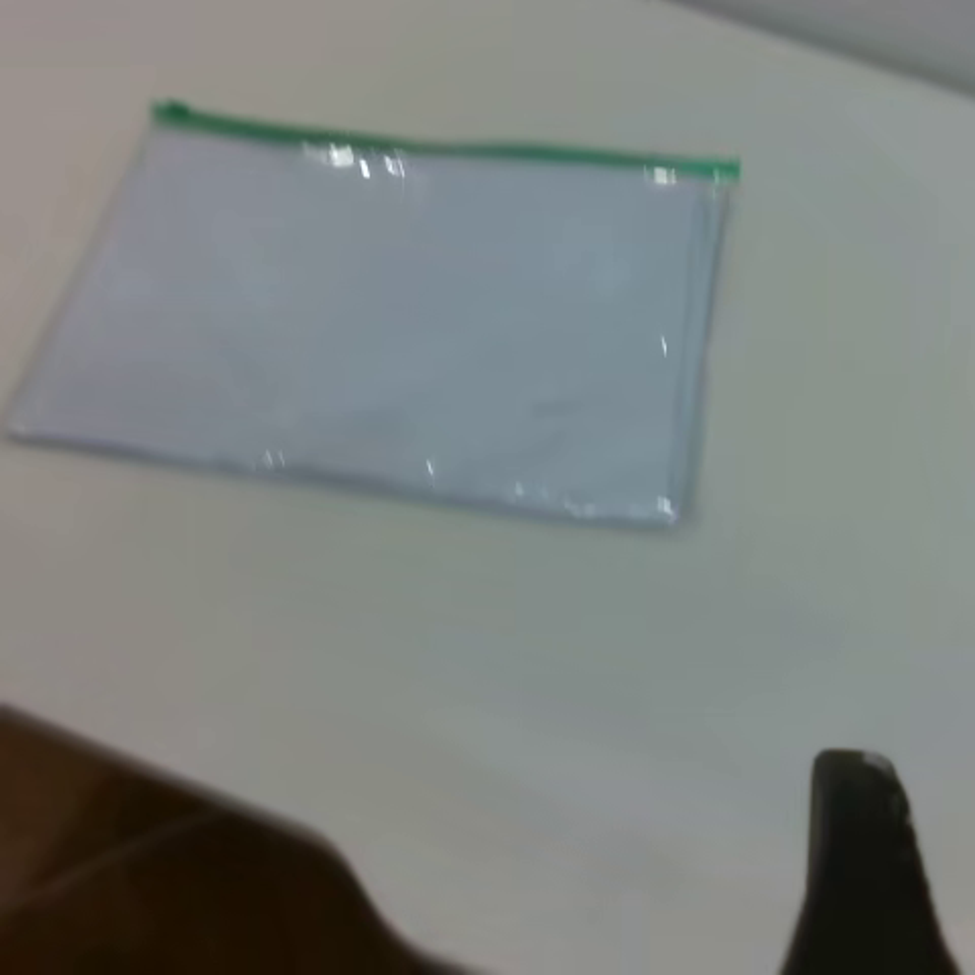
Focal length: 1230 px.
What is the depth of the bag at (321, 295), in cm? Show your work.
Physical span ≈ 30.5 cm
Opposite edges: (86, 263), (706, 348)
Span in the image = √((706 - 86)² + (348 - 263)²) = 626 px
Distance from the camera = focal length × physical span / span in the image = 1230 × 30.5 / 626 = 59.9 cm
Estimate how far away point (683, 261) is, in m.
0.648
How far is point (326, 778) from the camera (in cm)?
48.2
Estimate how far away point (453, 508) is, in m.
0.553
